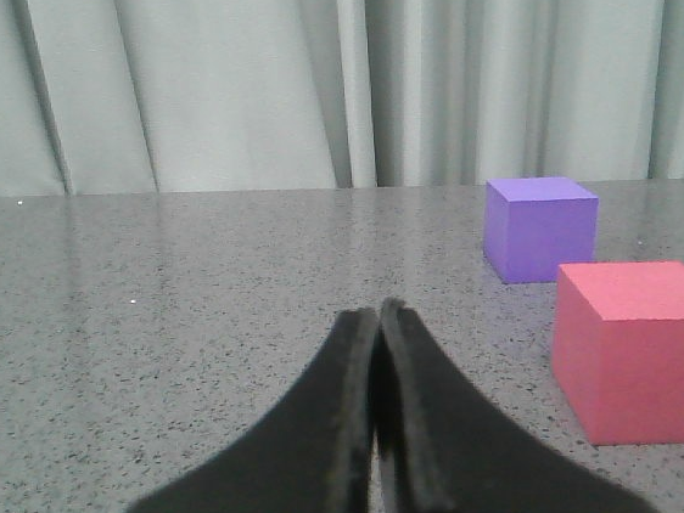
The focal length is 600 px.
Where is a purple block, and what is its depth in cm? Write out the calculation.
Pixel: (540, 219)
Edges: (485, 230), (594, 230)
Span in the image = 594 - 485 = 109 px
Actual span ~ 7.9 cm
Distance = focal length * actual span / span in the image = 600 * 7.9 / 109 = 43.5 cm
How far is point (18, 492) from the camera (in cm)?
23.4
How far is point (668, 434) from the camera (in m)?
0.251
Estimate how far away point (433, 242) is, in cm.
49.2
